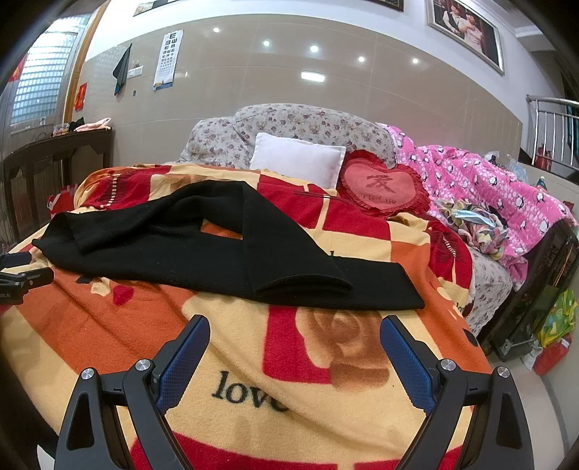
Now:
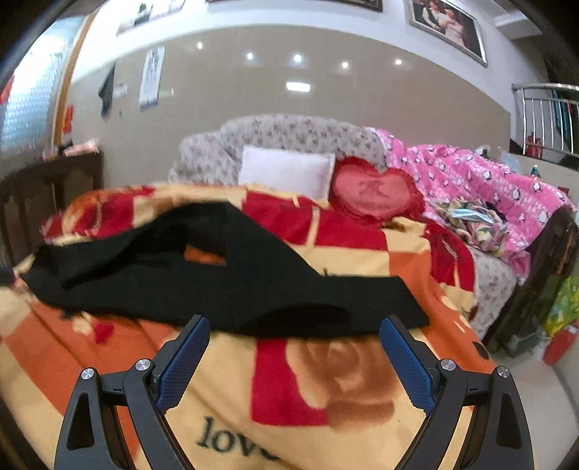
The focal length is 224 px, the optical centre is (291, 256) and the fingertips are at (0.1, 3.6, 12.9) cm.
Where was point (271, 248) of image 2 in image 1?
[283, 228]
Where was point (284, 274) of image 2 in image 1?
[295, 251]
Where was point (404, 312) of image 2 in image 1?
[402, 296]
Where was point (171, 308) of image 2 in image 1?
[190, 275]
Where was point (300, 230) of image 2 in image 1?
[310, 214]
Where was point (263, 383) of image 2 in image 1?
[274, 342]
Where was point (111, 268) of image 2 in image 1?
[129, 237]
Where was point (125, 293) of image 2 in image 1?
[144, 259]
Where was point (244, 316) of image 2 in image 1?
[260, 282]
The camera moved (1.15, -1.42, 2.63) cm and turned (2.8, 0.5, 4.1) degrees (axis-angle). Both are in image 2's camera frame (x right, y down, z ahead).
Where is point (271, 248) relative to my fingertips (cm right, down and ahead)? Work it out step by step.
Match in image 1: (283, 228)
Lens distortion: small
Without the rotation = (283, 228) rotated by (-2.8, -0.5, -4.1) degrees = (280, 240)
Parallax in x = 280 - 271 = 9 px, too small to triangulate
Estimated depth ≈ 29.3 cm
Right of the camera = (x - centre x) · depth / focal length = (271 - 291) · 29.3 / 224 = -2.6 cm
Down from the camera = (y - centre y) · depth / focal length = (248 - 256) · 29.3 / 224 = -1.0 cm
From the fingertips = (right, down, depth) - fingertips = (-2.6, -1.0, 29.3) - (0.1, 3.6, 12.9) = (-2.7, -4.6, 16.4) cm
Is that point where the fingertips would close? no
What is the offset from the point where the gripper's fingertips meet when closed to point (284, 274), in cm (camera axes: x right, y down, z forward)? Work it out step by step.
Match in image 1: (295, 251)
Lens distortion: small
Without the rotation = (295, 251) rotated by (-2.8, -0.5, -4.1) degrees = (293, 262)
Parallax in y = 262 - 274 = -12 px
Pixels from centre = 262 - 256 = 6 px
Depth = (focal length · move down - pixels from centre · move ahead) / parallax = (224 · (-1.42) - 6 · 2.63) / (-12) = (-318.08 - 15.78) / (-12) = -333.86 / (-12) = 27.8 cm
Right of the camera = (x - centre x) · depth / focal length = (284 - 291) · 27.8 / 224 = -0.9 cm
Down from the camera = (y - centre y) · depth / focal length = (274 - 256) · 27.8 / 224 = 2.2 cm
From the fingertips = (right, down, depth) - fingertips = (-0.9, 2.2, 27.8) - (0.1, 3.6, 12.9) = (-1.0, -1.4, 14.9) cm
Is that point where the fingertips would close? no
